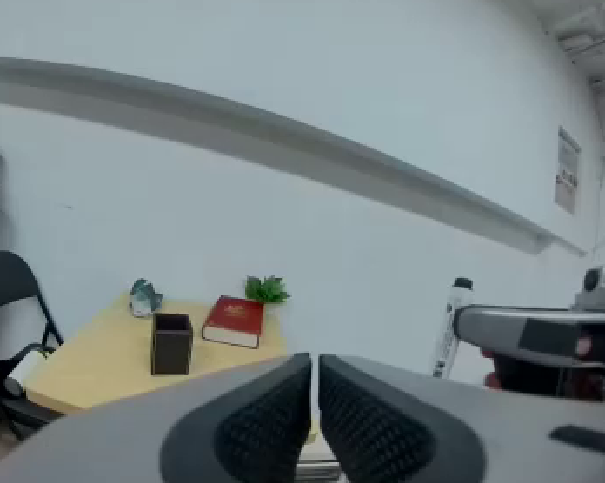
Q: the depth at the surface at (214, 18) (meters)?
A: 0.734 m
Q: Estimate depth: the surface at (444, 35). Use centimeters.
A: 96.2 cm
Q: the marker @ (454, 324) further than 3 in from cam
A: yes
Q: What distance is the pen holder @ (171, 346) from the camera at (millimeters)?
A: 543 mm
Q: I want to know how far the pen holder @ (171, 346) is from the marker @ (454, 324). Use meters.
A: 0.581 m
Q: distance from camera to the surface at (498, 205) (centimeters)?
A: 116.4 cm
